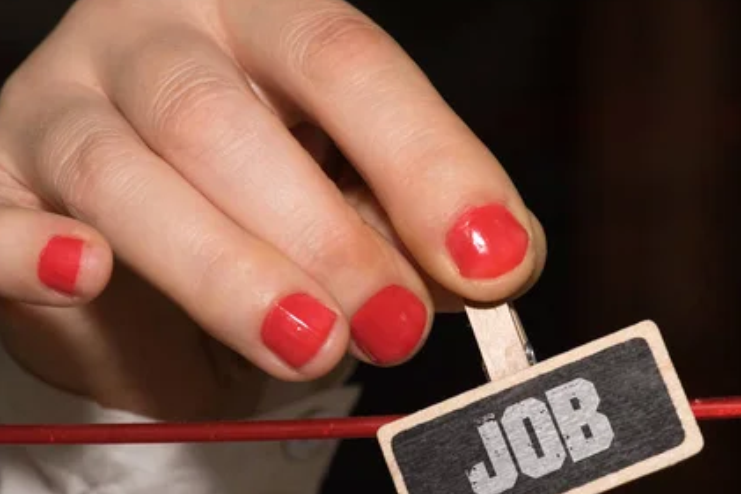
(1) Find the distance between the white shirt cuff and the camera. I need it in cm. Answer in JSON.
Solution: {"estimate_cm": 34.5}
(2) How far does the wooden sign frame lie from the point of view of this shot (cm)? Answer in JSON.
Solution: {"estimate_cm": 25.4}
